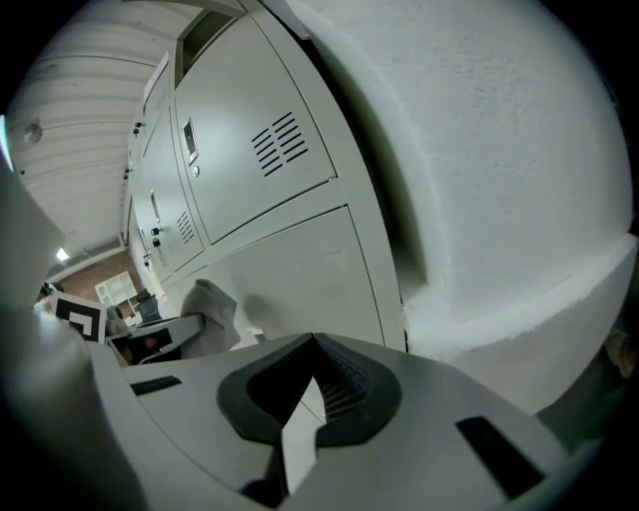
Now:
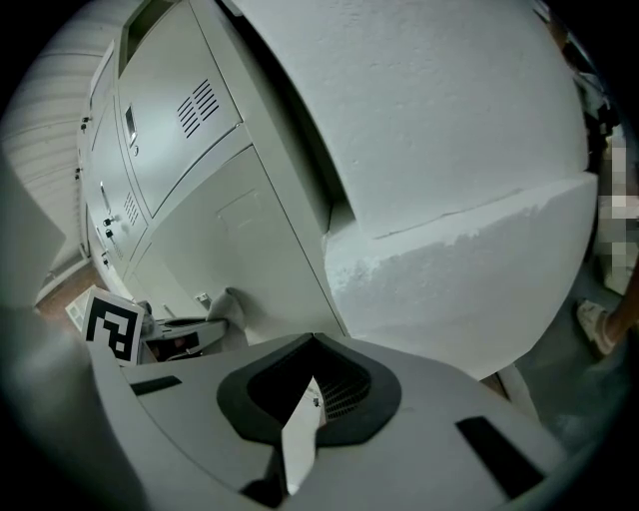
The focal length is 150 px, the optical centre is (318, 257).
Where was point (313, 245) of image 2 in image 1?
[388, 309]
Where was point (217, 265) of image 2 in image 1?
[282, 309]
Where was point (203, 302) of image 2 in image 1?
[256, 336]
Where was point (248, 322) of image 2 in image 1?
hidden
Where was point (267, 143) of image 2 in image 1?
[363, 207]
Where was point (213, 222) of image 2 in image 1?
[288, 271]
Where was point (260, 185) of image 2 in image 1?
[349, 248]
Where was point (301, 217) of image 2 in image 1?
[384, 284]
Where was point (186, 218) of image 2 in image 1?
[256, 259]
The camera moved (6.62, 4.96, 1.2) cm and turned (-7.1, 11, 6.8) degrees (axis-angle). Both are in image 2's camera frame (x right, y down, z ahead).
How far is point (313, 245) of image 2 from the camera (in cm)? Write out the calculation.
Same point in image 1: (388, 309)
Lens distortion: too large to triangulate
Estimated depth ≈ 18.5 cm
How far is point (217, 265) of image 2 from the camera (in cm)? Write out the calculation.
Same point in image 1: (282, 309)
Lens distortion: too large to triangulate
Estimated depth ≈ 20.8 cm
